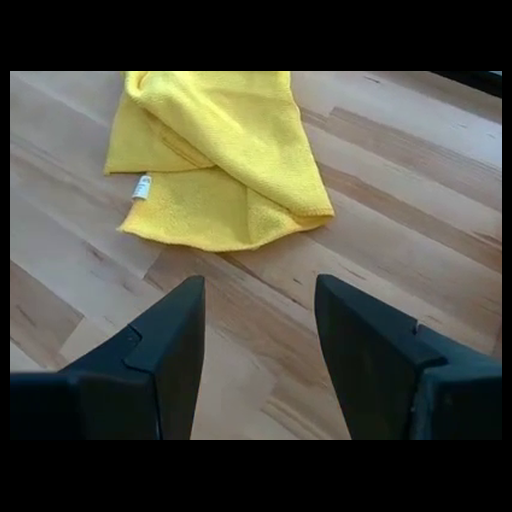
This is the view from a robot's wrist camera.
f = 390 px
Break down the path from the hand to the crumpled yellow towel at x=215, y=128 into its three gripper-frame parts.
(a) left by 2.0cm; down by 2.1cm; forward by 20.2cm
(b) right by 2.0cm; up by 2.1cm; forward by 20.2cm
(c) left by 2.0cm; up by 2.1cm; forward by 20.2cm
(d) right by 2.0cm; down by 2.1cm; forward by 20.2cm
(c)
